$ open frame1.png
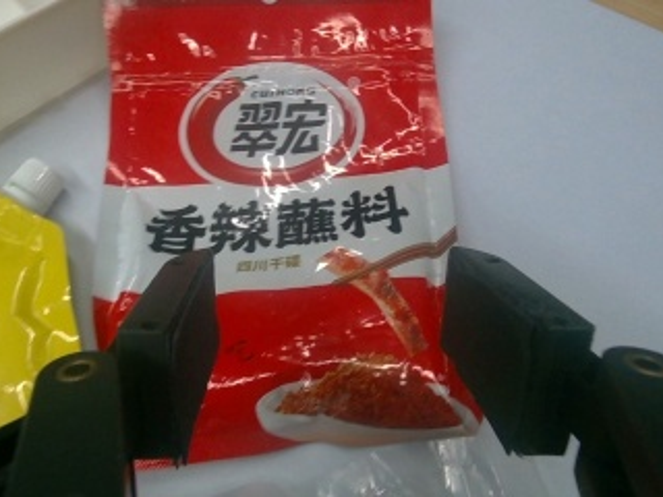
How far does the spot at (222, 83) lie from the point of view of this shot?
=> 21.6 centimeters
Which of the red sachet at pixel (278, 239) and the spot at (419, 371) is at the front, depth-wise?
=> the spot at (419, 371)
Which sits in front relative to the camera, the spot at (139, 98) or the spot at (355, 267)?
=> the spot at (355, 267)
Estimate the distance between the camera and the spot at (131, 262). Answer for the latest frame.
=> 18.9 centimeters
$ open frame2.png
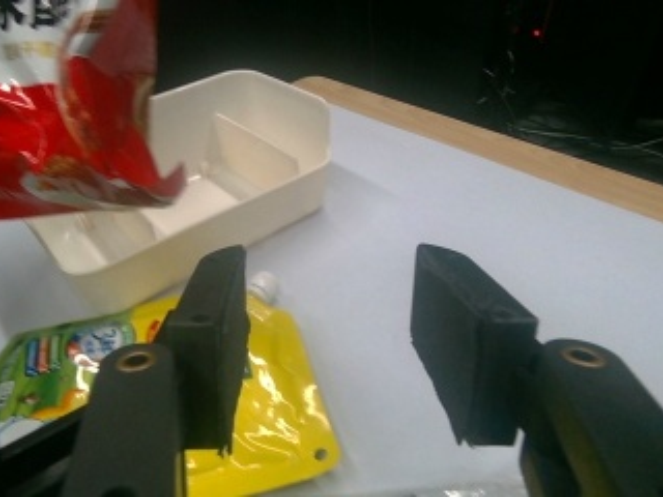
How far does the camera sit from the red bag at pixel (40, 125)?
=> 16.4 centimeters
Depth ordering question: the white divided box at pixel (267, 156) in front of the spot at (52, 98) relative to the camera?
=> no
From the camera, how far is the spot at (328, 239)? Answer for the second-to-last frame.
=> 18.5 centimeters
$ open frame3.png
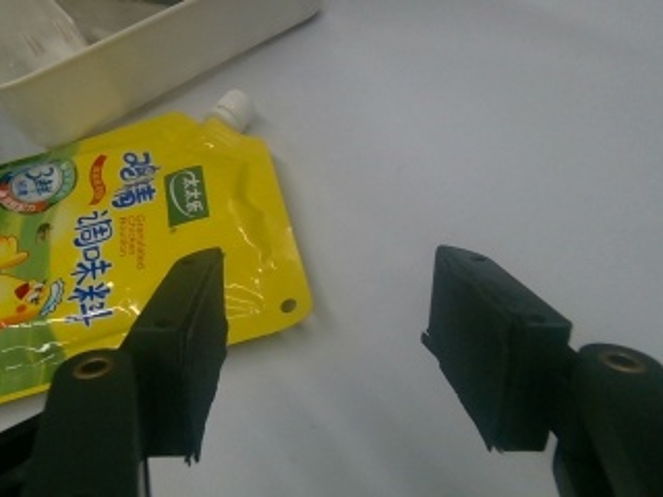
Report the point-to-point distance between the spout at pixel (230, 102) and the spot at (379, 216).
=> 10.2 centimeters
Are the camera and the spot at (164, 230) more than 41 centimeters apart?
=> no
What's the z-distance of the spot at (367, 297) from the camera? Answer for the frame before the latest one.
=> 32.4 centimeters
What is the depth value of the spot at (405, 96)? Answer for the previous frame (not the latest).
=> 164.8 centimeters
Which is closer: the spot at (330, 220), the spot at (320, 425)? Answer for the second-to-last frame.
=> the spot at (320, 425)
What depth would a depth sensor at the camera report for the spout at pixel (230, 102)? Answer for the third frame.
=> 23.7 centimeters
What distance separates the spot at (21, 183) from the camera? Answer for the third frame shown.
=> 22.1 centimeters
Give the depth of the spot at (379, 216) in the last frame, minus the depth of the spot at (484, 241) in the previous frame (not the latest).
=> -15.2 centimeters
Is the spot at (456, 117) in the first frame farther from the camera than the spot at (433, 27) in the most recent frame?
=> no
